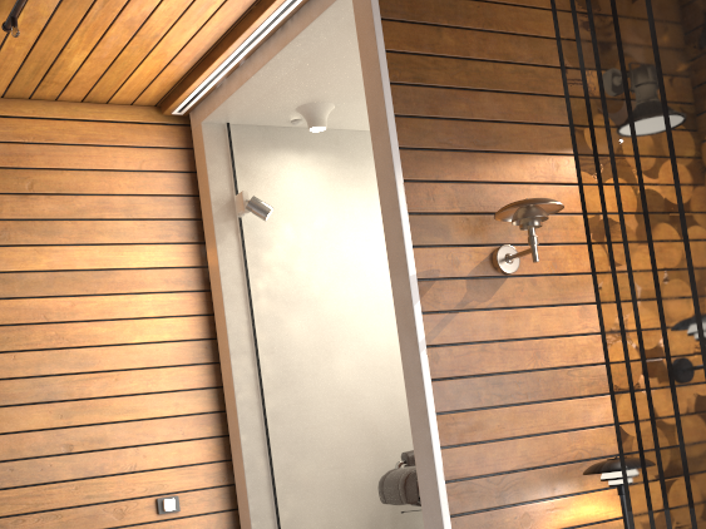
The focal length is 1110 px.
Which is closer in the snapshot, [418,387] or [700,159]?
[700,159]

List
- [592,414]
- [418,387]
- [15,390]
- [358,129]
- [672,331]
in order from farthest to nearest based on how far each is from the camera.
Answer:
[358,129], [15,390], [592,414], [418,387], [672,331]

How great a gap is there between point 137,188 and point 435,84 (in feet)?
7.01

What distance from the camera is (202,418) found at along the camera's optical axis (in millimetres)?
6006

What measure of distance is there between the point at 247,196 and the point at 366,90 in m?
1.62

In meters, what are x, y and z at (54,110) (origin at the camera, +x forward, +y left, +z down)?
(6.01, 1.55, -0.79)

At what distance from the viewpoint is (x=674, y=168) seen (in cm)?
174

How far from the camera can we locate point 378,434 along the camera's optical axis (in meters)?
6.28

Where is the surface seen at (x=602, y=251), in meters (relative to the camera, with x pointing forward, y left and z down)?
(1.92, -0.44, -0.02)

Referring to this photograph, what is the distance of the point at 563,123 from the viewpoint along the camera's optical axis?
16.2ft

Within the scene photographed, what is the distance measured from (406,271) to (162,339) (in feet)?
6.76

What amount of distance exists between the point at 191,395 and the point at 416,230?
2.10 metres

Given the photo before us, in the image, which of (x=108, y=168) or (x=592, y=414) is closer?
(x=592, y=414)

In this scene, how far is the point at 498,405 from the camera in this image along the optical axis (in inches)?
175

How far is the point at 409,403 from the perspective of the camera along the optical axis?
14.4 feet

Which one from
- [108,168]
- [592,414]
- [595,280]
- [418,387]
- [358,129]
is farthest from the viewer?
[358,129]

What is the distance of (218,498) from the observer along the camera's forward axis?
234 inches

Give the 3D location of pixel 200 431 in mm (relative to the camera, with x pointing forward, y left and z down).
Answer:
(5982, 820, 900)

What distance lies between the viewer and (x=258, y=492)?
5868mm

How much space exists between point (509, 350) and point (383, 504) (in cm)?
200

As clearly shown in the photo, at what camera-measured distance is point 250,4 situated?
5.13 metres

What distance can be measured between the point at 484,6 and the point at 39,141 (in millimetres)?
2472

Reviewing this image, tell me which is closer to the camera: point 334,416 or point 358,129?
point 334,416
